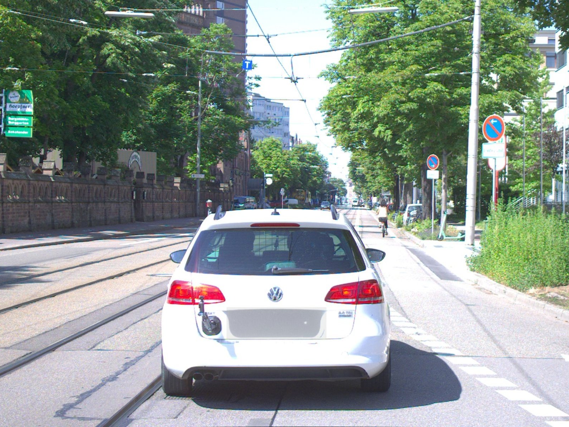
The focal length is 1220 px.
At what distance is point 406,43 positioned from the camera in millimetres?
49878

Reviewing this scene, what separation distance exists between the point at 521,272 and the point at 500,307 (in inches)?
148

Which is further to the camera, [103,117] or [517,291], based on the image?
[103,117]

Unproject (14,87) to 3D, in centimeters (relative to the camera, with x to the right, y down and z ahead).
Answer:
(-1008, -469, 4565)

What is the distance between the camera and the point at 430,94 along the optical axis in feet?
156

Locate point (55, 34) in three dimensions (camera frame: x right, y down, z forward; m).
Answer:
(-9.60, -7.47, 51.23)

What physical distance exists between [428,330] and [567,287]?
6.19m

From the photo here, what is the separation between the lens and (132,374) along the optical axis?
10643 mm

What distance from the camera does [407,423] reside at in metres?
8.36

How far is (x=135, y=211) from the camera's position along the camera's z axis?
6633cm

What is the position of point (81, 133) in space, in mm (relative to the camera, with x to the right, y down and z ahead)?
(-11003, -4279, 66090)

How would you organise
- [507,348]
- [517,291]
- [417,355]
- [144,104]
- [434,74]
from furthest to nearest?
[144,104] > [434,74] > [517,291] > [507,348] > [417,355]

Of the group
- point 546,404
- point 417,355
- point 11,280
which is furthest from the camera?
point 11,280

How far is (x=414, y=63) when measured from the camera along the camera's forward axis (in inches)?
1953

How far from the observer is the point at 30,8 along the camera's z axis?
154 ft

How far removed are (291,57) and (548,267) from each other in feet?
72.5

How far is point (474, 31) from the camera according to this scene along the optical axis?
48759 mm

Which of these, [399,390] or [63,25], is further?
[63,25]

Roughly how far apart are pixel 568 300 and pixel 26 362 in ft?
30.2

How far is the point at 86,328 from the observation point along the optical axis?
568 inches

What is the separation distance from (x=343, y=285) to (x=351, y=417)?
0.92 meters

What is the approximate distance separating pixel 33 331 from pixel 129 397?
15.6 ft

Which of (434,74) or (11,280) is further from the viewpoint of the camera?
(434,74)
